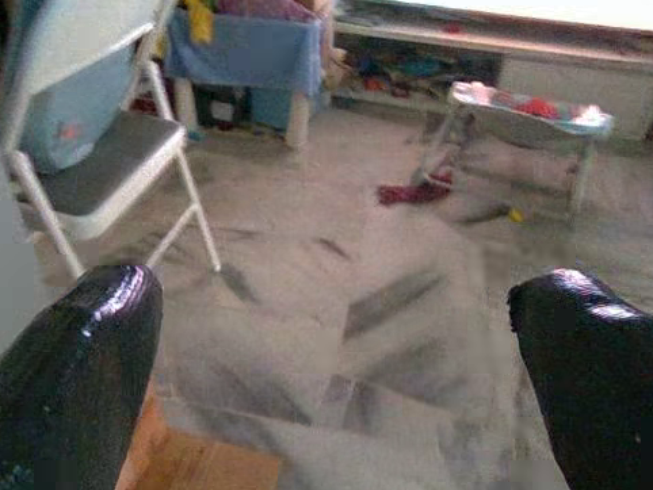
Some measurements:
Operator: Please determine whether pixel [44, 136] is closer to the camera than pixel [18, 356]. True or false?
Robot: False.
Operator: Judging by depth only, is pixel [423, 348] nearer to the viewer than pixel [121, 12]? True or false?
Robot: False.
Operator: How far apart are pixel [423, 348] and pixel [542, 353] in real space, point to point? Reply in plain English.
Robot: approx 109.3 cm
Operator: Identify the one closer to the camera: pixel [195, 471] or pixel [542, 353]. Reply in plain English.
Robot: It's pixel [542, 353].
